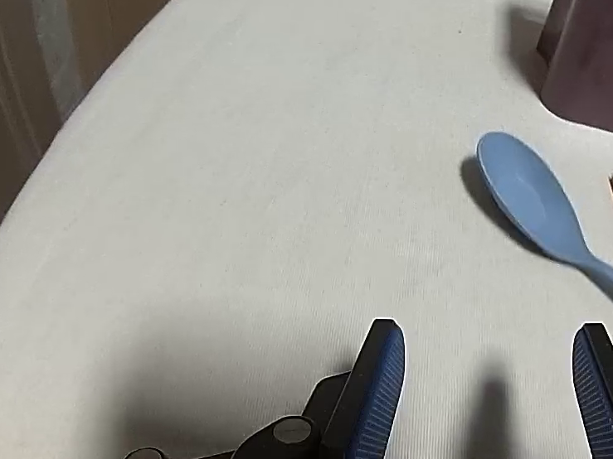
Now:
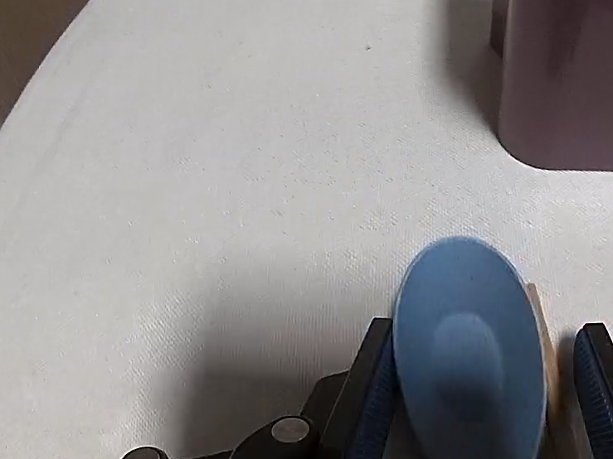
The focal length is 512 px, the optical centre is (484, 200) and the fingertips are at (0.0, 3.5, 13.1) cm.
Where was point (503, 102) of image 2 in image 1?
[548, 80]
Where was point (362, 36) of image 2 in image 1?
[454, 24]
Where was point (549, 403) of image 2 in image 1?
[570, 217]
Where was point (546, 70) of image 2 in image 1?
[576, 68]
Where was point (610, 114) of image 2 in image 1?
[610, 100]
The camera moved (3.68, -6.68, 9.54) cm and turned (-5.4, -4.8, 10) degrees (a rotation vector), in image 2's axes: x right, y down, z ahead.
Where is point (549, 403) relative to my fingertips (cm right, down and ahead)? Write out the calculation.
Same point in image 1: (570, 217)
Lens distortion: large, but it mostly cancels out here
Corrected for the turn = (570, 217) rotated by (5.4, 4.8, -10) degrees = (612, 149)
Shift in y = 149 − 403 = -254 px
Pixels from centre = 149 − 200 = -51 px
Depth = (focal length × move down − pixels from centre × move ahead) ÷ shift = (512 × (-6.68) − (-51) × 9.54) ÷ (-254) = (-3420.16 − (-486.54)) ÷ (-254) = -2933.62 ÷ (-254) = 11.5 cm
Right of the camera ≈ 1.6 cm
Down from the camera ≈ 4.8 cm
Offset = (right, down, depth) − fingertips = (1.6, 4.8, 11.5) − (0.0, 3.5, 13.1) = (1.6, 1.3, -1.6) cm
Between the fingers? yes
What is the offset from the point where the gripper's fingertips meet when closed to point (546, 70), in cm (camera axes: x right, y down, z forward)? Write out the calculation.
Same point in image 1: (576, 68)
Lens distortion: too large to triangulate
Estimated depth ≈ 13.6 cm
Right of the camera ≈ 1.7 cm
Down from the camera ≈ -3.6 cm
Offset = (right, down, depth) − fingertips = (1.7, -3.6, 13.6) − (0.0, 3.5, 13.1) = (1.7, -7.1, 0.5) cm
Between the fingers? no
